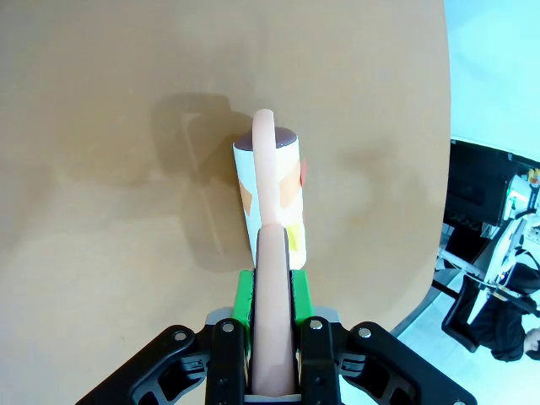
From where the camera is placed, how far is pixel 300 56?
0.665 ft

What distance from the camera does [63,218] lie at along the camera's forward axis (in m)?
0.152

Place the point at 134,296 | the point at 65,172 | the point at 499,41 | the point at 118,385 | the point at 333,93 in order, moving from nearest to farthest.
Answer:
the point at 118,385
the point at 65,172
the point at 134,296
the point at 333,93
the point at 499,41

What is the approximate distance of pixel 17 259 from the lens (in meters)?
0.140

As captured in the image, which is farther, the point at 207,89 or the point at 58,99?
the point at 207,89

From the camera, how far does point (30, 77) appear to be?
11.5 cm

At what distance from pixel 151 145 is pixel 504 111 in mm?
1049

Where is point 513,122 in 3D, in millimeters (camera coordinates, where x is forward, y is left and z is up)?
(736, -786, 272)

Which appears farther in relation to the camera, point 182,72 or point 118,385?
point 182,72

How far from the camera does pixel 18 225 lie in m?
0.136

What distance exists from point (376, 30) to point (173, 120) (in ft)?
0.646

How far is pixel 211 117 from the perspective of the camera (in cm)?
18.4

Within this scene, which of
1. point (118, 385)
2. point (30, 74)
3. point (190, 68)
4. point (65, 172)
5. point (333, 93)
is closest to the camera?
point (118, 385)

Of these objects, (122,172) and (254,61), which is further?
(254,61)

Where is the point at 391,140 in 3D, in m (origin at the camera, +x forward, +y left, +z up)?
(0.292, -0.125, 0.068)

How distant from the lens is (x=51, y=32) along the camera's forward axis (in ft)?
0.369

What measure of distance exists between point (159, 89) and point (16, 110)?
8.4 centimetres

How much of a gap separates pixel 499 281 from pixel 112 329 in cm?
181.4

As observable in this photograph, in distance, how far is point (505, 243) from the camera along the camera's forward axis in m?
1.181

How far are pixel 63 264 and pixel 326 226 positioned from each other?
0.714 ft

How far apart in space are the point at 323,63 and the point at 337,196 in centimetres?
11.8

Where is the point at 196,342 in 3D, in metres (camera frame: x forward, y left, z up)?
(0.100, 0.026, -0.048)

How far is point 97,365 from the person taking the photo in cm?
19.3
